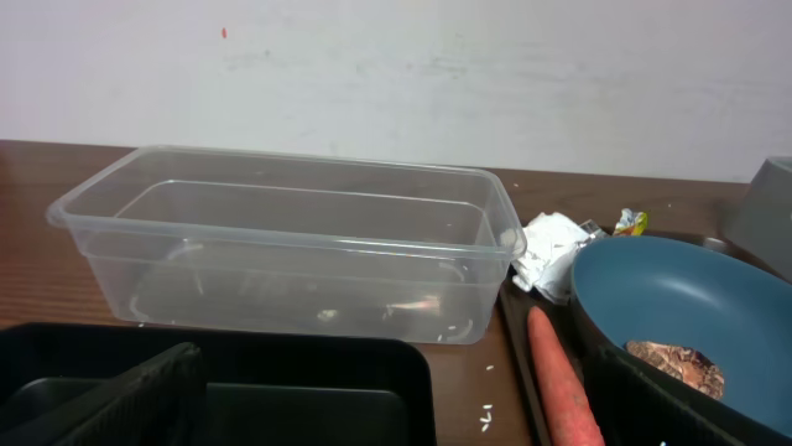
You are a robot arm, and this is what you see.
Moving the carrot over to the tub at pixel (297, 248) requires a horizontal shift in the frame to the left.
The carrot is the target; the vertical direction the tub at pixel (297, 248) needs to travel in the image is down.
